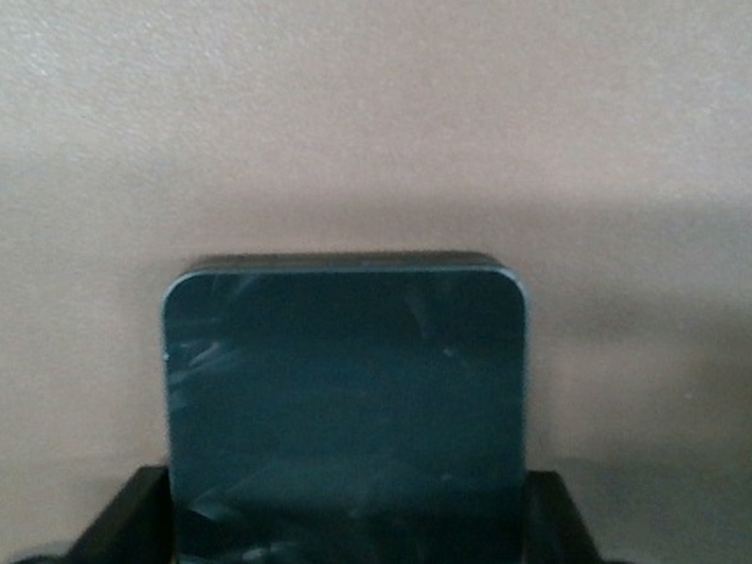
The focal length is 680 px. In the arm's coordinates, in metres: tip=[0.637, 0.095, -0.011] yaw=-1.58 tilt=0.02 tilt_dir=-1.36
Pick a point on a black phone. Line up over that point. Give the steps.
Black phone: pixel (343, 422)
Going straight down, the gripper lands at: (355, 494)
Gap right in the picture ~ -0.001 m
Gap up in the picture ~ 0.028 m
Picture right, in the arm's axes = (cos(yaw), sin(yaw)) = (cos(-1.58), sin(-1.58)) = (-0.009, -1.000)
Picture up, in the arm's axes = (-sin(yaw), cos(yaw)) = (1.000, -0.009)
Move = gap right * picture right + gap up * picture up = -0.001 * (-0.009, -1.000) + 0.028 * (1.000, -0.009) = (0.028, 0.001) m
New position = tip + move = (0.637, 0.095) + (0.028, 0.001) = (0.665, 0.096) m
Length of the move = sqrt(0.028**2 + 0.001**2) = 0.028 m
Lined up already (within 0.02 m)? 0.028 >= 0.02, so no
